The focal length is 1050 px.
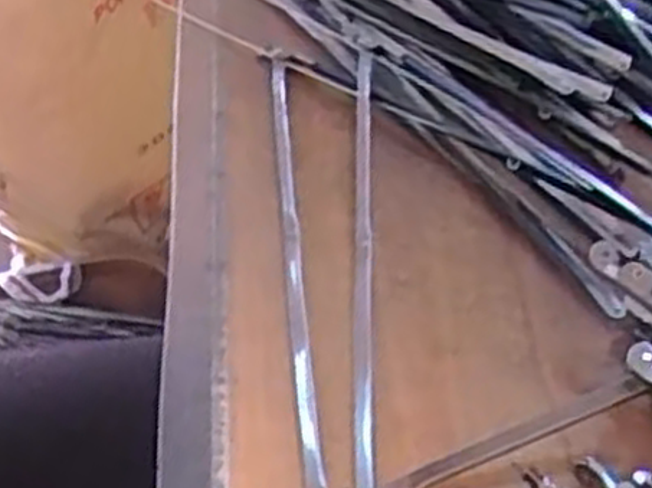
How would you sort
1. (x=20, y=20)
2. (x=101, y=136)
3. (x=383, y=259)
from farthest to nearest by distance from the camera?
(x=101, y=136)
(x=20, y=20)
(x=383, y=259)

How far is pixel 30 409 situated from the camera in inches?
12.98

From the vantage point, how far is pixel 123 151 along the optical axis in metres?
1.003

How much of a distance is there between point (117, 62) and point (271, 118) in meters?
0.657

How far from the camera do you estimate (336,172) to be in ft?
1.085

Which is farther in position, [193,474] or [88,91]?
[88,91]

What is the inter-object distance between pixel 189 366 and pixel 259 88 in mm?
123

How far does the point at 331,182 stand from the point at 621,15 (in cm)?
12.0

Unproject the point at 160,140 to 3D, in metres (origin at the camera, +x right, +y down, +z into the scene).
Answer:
(-0.163, -0.102, 1.035)

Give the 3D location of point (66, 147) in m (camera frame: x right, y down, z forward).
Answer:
(-0.237, -0.088, 0.957)

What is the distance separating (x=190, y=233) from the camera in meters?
0.316

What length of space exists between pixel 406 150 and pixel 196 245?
0.074 meters

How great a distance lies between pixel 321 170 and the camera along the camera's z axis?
13.08 inches

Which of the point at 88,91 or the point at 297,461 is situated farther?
the point at 88,91

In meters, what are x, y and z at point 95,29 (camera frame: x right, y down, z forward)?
(-0.204, -0.189, 0.933)

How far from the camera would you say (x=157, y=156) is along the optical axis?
1.037 meters

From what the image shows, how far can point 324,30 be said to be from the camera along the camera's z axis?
1.246 feet

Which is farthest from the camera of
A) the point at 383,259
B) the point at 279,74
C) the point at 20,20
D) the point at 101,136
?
the point at 101,136

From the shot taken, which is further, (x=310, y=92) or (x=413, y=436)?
(x=310, y=92)

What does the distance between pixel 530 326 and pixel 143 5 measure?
29.81 inches

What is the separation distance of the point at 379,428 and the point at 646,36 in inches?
6.83

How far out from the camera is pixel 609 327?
0.906ft

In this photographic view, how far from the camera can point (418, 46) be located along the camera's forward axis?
1.182ft
